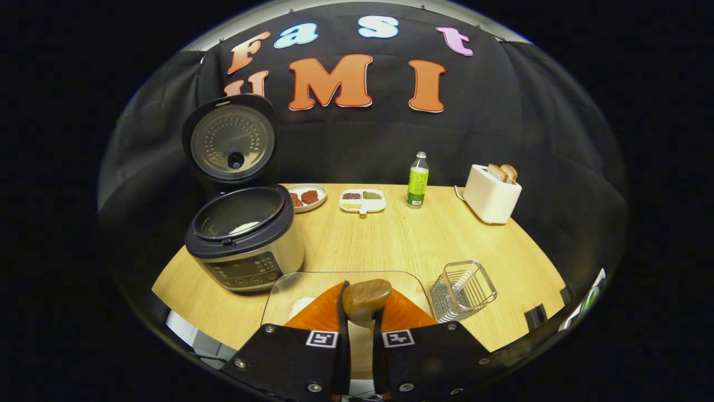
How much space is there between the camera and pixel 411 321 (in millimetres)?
80

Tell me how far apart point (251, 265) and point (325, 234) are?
0.873ft

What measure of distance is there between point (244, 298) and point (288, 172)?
724 millimetres

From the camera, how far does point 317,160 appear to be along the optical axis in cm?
80.8

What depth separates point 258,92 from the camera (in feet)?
1.976

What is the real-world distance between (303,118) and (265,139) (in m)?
0.451

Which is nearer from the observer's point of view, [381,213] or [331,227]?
[331,227]

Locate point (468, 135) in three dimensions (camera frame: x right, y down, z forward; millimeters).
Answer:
(527, -378, 680)

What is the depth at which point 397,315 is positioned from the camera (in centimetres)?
8.8

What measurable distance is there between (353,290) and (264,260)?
0.208 m

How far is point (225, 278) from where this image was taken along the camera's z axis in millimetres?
224

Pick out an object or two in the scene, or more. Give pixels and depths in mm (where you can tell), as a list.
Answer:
- wire chopstick holder (463, 290)
- worktop (390, 240): 460 mm
- clear glass bowl (290, 286)
- wooden spoon (367, 298): 94 mm
- rice cooker (245, 240): 227 mm

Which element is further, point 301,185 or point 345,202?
point 301,185

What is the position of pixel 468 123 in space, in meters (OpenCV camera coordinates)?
(0.521, -0.440, 0.647)

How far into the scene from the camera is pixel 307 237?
0.478 meters

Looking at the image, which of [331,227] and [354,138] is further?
[354,138]

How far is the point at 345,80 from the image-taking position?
58.9 cm

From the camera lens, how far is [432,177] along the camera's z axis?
81.7 centimetres
